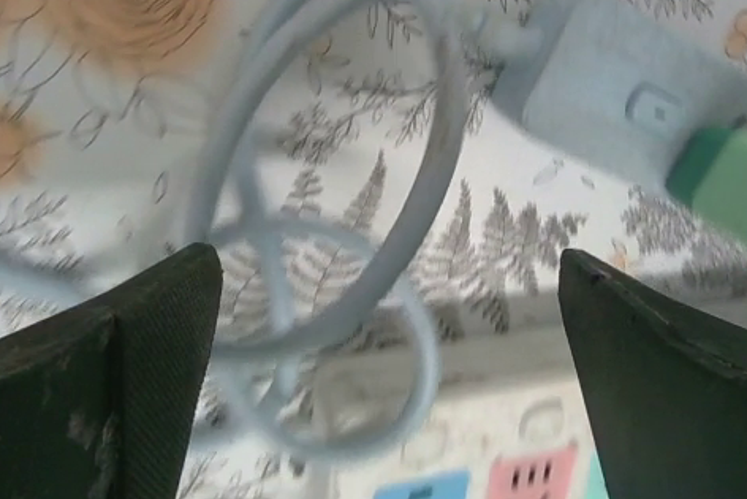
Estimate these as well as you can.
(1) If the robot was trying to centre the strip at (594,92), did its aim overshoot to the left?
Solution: yes
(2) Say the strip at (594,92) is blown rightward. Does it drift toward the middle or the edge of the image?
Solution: the edge
